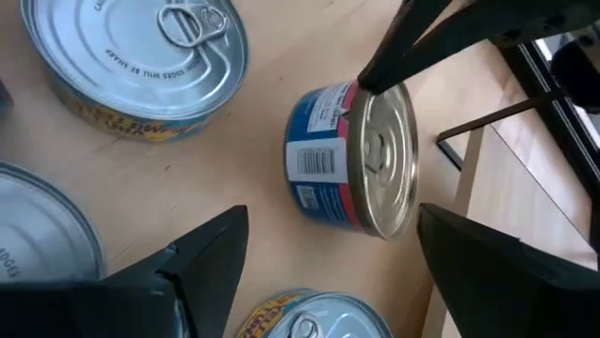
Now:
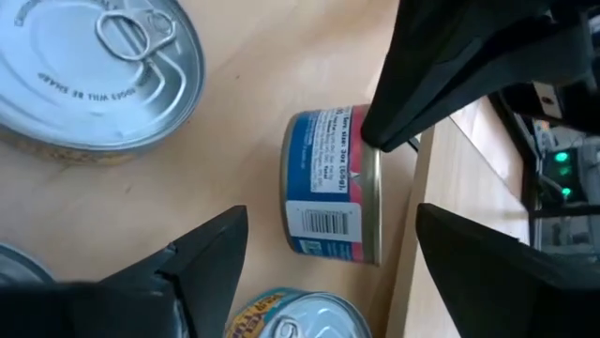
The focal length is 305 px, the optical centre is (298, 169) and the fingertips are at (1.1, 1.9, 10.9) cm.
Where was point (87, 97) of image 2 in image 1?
[143, 73]
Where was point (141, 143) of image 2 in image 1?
[183, 117]
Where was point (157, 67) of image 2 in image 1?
[206, 54]
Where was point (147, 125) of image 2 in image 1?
[191, 104]
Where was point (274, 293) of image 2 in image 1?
[296, 290]
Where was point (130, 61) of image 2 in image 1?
[183, 47]
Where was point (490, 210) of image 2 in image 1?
[548, 240]
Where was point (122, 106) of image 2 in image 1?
[171, 85]
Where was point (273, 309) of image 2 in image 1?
[292, 303]
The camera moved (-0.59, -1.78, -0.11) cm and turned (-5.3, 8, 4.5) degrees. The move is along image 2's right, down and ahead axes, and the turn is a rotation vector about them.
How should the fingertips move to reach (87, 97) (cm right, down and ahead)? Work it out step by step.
Match in image 1: (143, 73)
Lens distortion: small
With the camera's turn undone = (143, 73) rotated by (5.3, -8, -4.5) degrees = (69, 47)
Shift in y = 47 - 97 = -50 px
Pixels from centre = 47 - 169 = -122 px
Depth = (focal length * move down - pixels from centre * move ahead) / shift = (305 * (-1.78) - (-122) * (-0.11)) / (-50) = (-542.9 - 13.42) / (-50) = -556.32 / (-50) = 11.1 cm
Right of the camera = (x - centre x) * depth / focal length = (87 - 298) * 11.1 / 305 = -7.7 cm
Down from the camera = (y - centre y) * depth / focal length = (97 - 169) * 11.1 / 305 = -2.6 cm
Offset = (right, down, depth) - fingertips = (-7.7, -2.6, 11.1) - (1.1, 1.9, 10.9) = (-8.8, -4.5, 0.2) cm
Is that point where the fingertips would close? no
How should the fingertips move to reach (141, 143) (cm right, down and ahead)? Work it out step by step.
Match in image 1: (183, 117)
Lens distortion: small
With the camera's turn undone = (183, 117) rotated by (5.3, -8, -4.5) degrees = (123, 95)
Shift in y = 95 - 143 = -48 px
Pixels from centre = 95 - 169 = -74 px
Depth = (focal length * move down - pixels from centre * move ahead) / shift = (305 * (-1.78) - (-74) * (-0.11)) / (-48) = (-542.9 - 8.14) / (-48) = -551.04 / (-48) = 11.5 cm
Right of the camera = (x - centre x) * depth / focal length = (141 - 298) * 11.5 / 305 = -5.9 cm
Down from the camera = (y - centre y) * depth / focal length = (143 - 169) * 11.5 / 305 = -1.0 cm
Offset = (right, down, depth) - fingertips = (-5.9, -1.0, 11.5) - (1.1, 1.9, 10.9) = (-7.0, -2.9, 0.6) cm
Is that point where the fingertips would close? no
